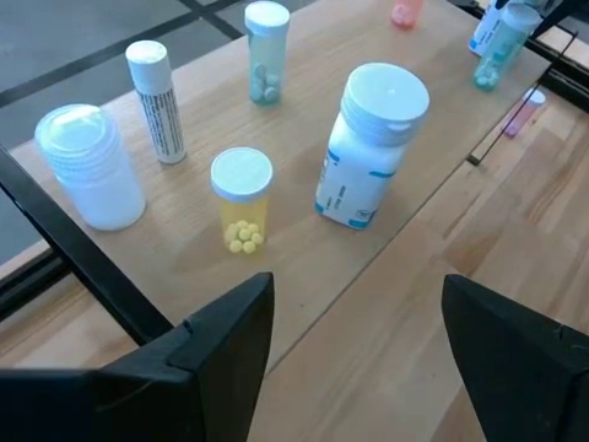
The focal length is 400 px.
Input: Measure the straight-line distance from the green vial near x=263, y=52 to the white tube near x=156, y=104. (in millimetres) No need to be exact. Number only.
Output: 79
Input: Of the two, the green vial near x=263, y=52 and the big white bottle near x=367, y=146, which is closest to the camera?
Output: big white bottle
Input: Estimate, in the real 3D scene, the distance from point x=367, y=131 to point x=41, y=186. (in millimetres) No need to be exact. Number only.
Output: 179
